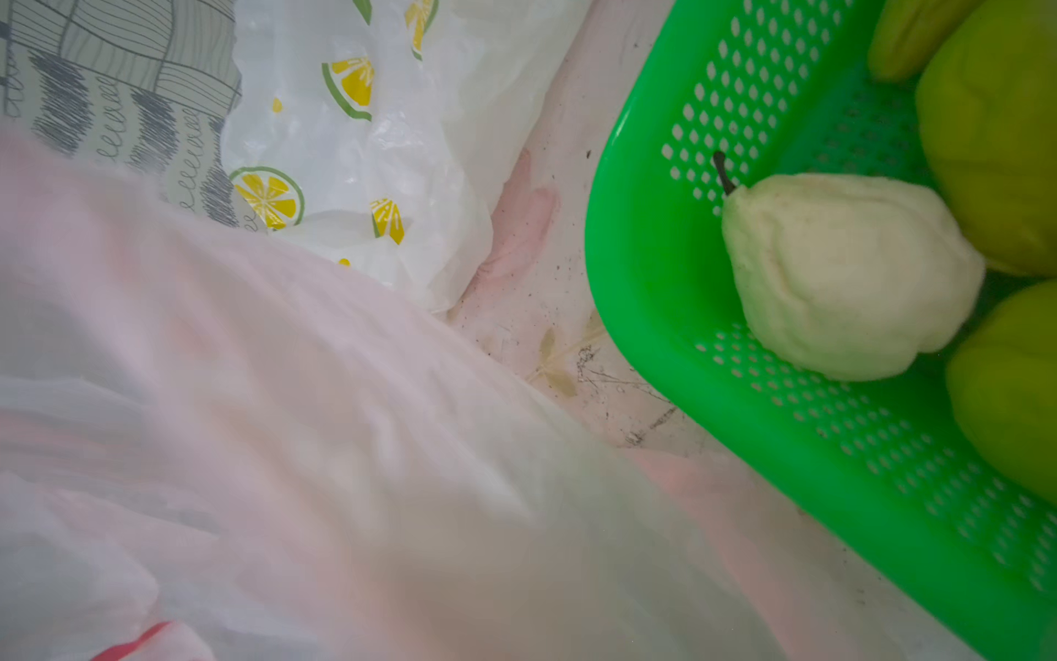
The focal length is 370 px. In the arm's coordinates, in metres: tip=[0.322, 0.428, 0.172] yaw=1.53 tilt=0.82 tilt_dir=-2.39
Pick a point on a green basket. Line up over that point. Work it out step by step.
Green basket: pixel (754, 84)
Spot straight below the gripper: (684, 433)
Error right in the image ≈ 0.046 m
Error up in the image ≈ 0.149 m
Image right, in the arm's axes = (cos(yaw), sin(yaw)) = (cos(1.53), sin(1.53)) = (0.041, 0.999)
Image up, in the arm's axes = (-sin(yaw), cos(yaw)) = (-0.999, 0.041)
Move = error right × image right + error up × image up = 0.046 × (0.041, 0.999) + 0.149 × (-0.999, 0.041) = (-0.147, 0.052) m
Target = tip + move = (0.322, 0.428) + (-0.147, 0.052) = (0.175, 0.480) m
Length of the move = √((-0.147)² + 0.052²) = 0.156 m
Lined up before the move (within 0.02 m)? 0.156 ≥ 0.02, so no
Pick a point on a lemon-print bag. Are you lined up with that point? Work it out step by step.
Lemon-print bag: pixel (383, 115)
Spot straight below the gripper: (684, 433)
Error right in the image ≈ -0.218 m
Error up in the image ≈ 0.227 m
Image right, in the arm's axes = (cos(yaw), sin(yaw)) = (cos(1.53), sin(1.53)) = (0.041, 0.999)
Image up, in the arm's axes = (-sin(yaw), cos(yaw)) = (-0.999, 0.041)
Move = error right × image right + error up × image up = -0.218 × (0.041, 0.999) + 0.227 × (-0.999, 0.041) = (-0.236, -0.208) m
Target = tip + move = (0.322, 0.428) + (-0.236, -0.208) = (0.086, 0.220) m
Length of the move = √((-0.236)² + (-0.208)²) = 0.315 m
Lined up (within 0.02 m)? 0.315 ≥ 0.02, so no
